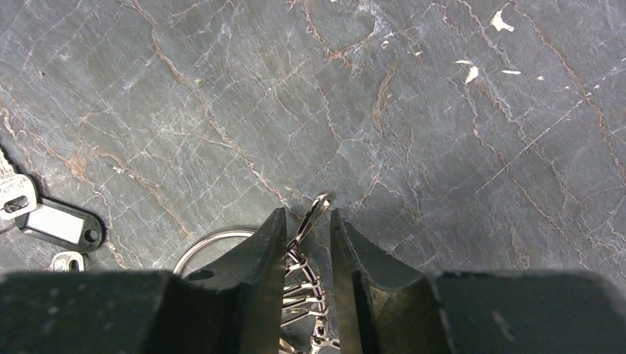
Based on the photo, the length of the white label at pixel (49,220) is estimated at 1.2 in.
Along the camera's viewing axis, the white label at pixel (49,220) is 6.5 in out.
